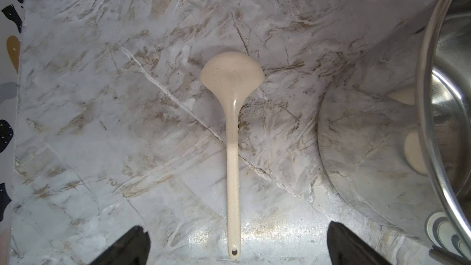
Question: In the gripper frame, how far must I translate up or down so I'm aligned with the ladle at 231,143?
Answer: Shift 3.5 centimetres down.

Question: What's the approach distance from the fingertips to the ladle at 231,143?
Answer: About 14.4 centimetres, forward only.

